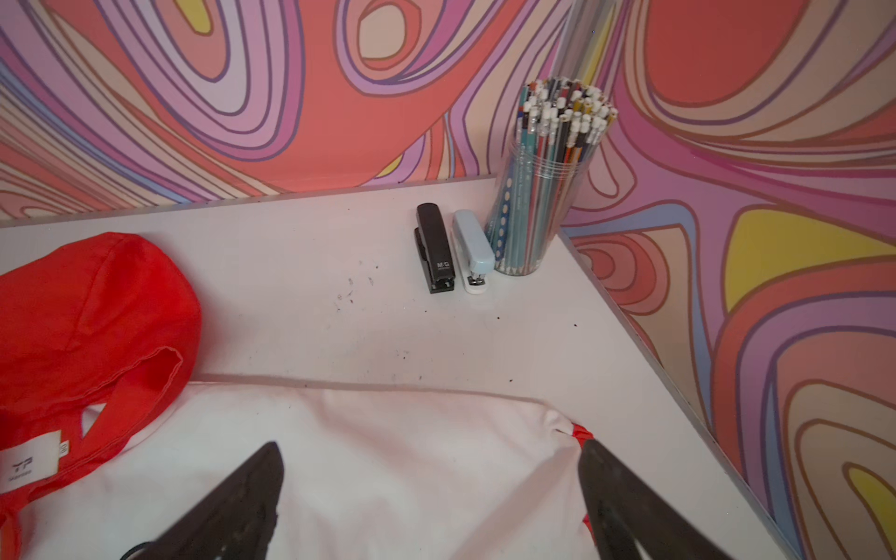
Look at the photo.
the white sleeve separation from fingertips	7.9 inches.
fingertip-to-light-blue stapler @ column 472, row 254 lateral offset	1.4 inches to the right.
end effector tip to the black stapler @ column 435, row 251 distance	11.1 inches.
the light-blue stapler @ column 472, row 254 observed depth	14.1 inches.
